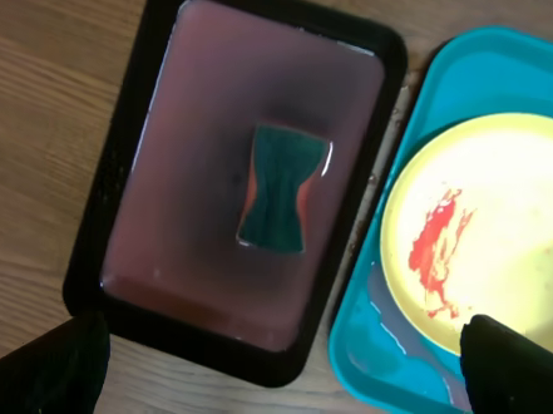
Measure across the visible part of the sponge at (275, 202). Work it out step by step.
True span: about 8.8 cm
Endpoints: (265, 247), (294, 130)
Apparent span = sqrt((294 - 265)^2 + (247 - 130)^2) = 121 px
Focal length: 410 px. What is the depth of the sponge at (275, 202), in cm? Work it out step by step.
Distance from the camera = focal length * true span / apparent span = 410 * 8.8 / 121 = 29.8 cm
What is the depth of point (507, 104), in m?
0.313
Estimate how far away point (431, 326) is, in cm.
31.9
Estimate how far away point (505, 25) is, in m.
0.312
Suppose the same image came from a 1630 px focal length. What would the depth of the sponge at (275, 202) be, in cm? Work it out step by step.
Distance from the camera = focal length * true span / apparent span = 1630 * 8.8 / 121 = 118.5 cm
